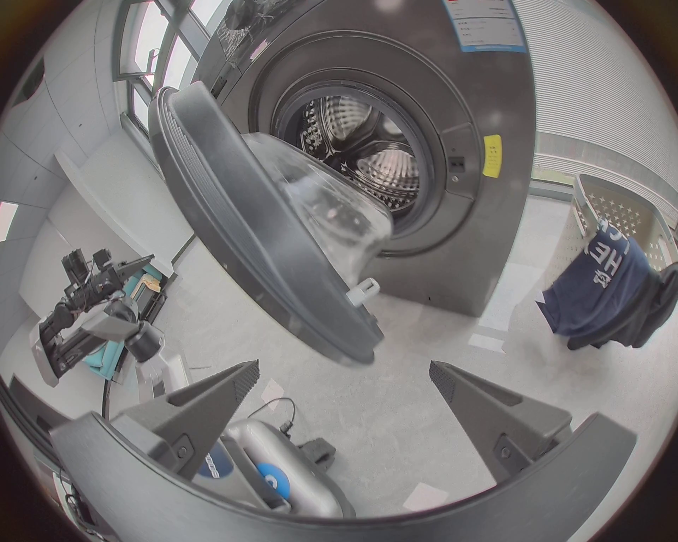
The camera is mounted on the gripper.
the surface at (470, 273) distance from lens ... 34 cm
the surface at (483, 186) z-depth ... 19 cm
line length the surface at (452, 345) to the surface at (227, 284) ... 143 cm
